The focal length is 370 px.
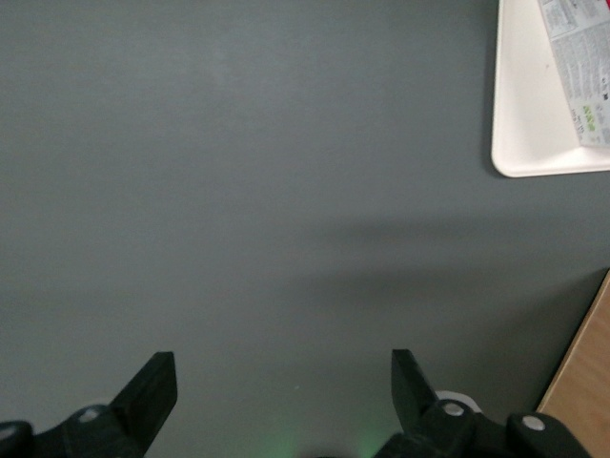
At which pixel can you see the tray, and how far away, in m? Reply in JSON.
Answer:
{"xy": [521, 143], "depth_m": 0.487}

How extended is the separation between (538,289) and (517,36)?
35.0 centimetres

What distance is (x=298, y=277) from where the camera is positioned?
542 mm

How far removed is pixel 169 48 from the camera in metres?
0.46

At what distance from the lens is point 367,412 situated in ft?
1.98

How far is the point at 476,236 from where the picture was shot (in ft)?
1.72

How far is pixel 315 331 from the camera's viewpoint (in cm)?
56.6

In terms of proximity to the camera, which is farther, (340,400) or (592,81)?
(340,400)

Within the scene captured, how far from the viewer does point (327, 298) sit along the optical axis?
55.1cm

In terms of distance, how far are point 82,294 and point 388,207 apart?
46.8 cm

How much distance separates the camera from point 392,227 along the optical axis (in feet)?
1.71

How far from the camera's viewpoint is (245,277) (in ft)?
1.78

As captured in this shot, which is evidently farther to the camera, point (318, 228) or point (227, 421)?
point (227, 421)

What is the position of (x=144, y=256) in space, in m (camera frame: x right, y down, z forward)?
(-0.237, 0.032, 0.534)

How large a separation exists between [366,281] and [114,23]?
47.0cm

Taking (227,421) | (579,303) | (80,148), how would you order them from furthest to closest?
(227,421) > (579,303) > (80,148)

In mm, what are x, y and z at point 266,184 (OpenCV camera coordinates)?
(-56, -67, 506)

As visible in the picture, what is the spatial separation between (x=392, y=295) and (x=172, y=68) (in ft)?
1.41
